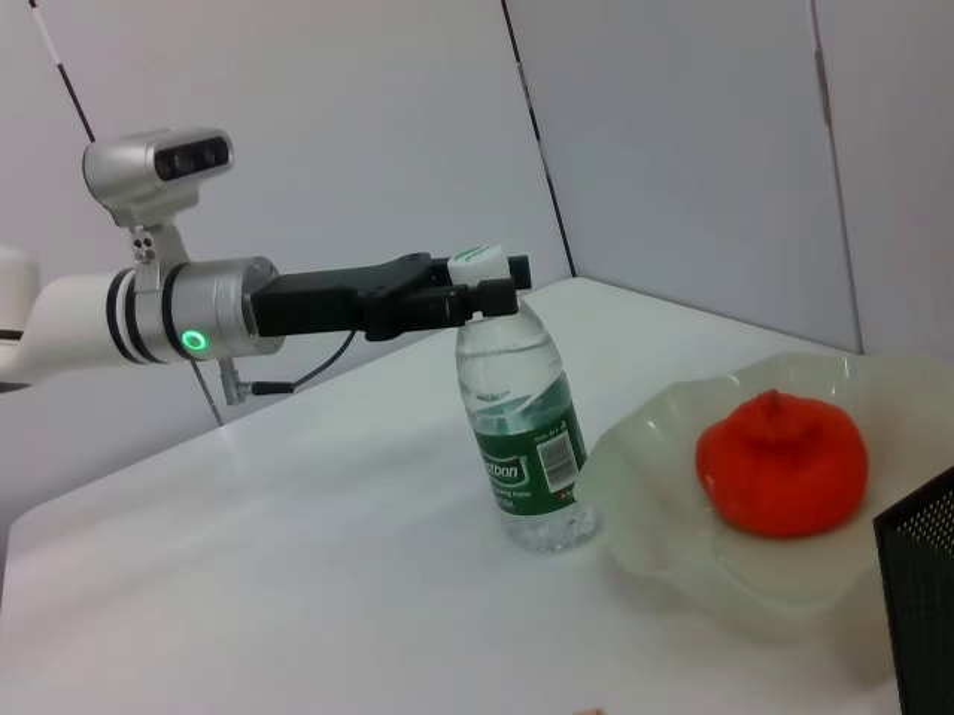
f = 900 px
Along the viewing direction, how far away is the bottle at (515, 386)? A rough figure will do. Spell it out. forty-nine centimetres
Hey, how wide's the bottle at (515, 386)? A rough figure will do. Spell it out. six centimetres
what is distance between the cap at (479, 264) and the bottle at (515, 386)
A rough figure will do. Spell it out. seven centimetres
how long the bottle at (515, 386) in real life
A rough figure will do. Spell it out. fourteen centimetres
